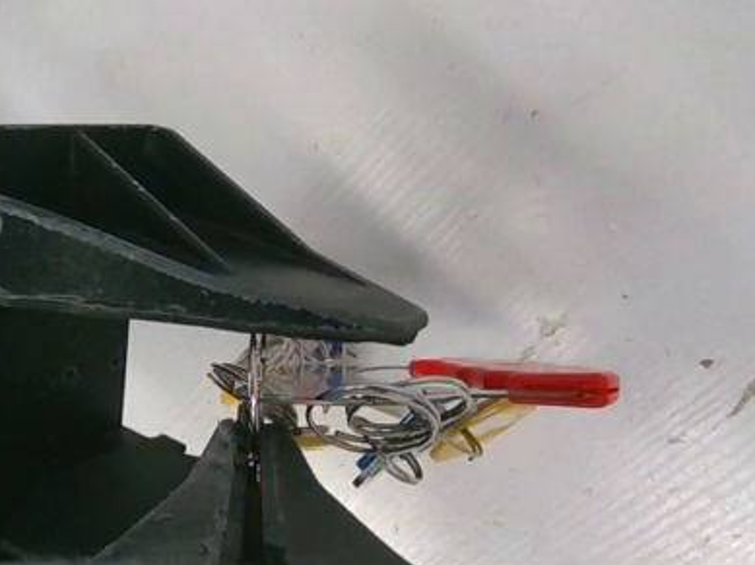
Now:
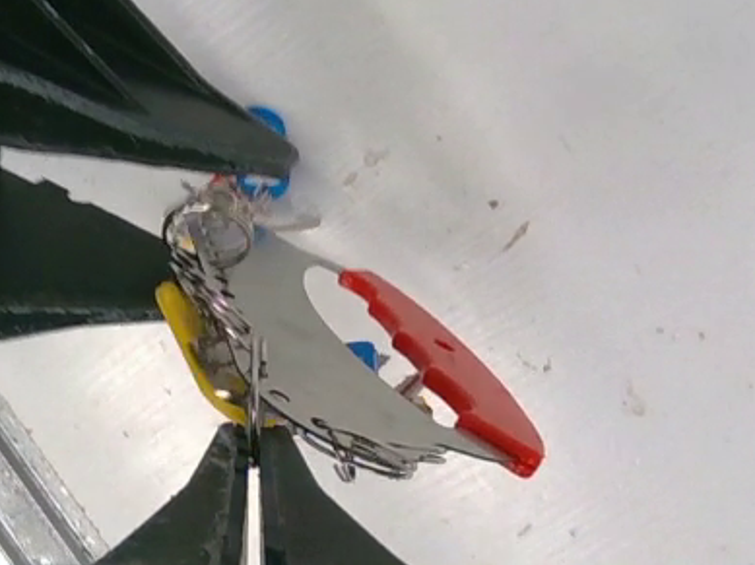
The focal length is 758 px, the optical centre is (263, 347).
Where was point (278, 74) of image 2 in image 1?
[433, 254]
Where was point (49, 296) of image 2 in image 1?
moved
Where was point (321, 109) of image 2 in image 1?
[484, 283]
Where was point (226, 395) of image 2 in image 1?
moved
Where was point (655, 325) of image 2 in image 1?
out of view
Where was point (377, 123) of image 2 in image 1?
[549, 289]
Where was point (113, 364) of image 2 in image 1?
out of view
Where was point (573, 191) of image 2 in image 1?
out of view
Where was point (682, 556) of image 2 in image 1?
out of view
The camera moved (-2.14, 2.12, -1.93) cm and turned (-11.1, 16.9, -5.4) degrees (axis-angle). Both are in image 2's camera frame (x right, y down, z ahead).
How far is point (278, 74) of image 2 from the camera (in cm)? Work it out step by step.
Same point in image 1: (433, 254)
Lens distortion: small
Corrected for the turn = (433, 254) rotated by (11.1, -16.9, 5.4) degrees = (224, 109)
Disparity in x = 224 − 278 = -54 px
Pixels from centre = 224 − 263 = -39 px
Depth = (focal length × move right − pixels from centre × move ahead) / disparity = (758 × (-2.14) − (-39) × (-1.93)) / (-54) = (-1622.12 − 75.27) / (-54) = -1697.39 / (-54) = 31.4 cm
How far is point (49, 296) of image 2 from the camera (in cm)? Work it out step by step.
Same point in image 1: it moved, so can't triangulate
Depth by eye ≈ 17.6 cm
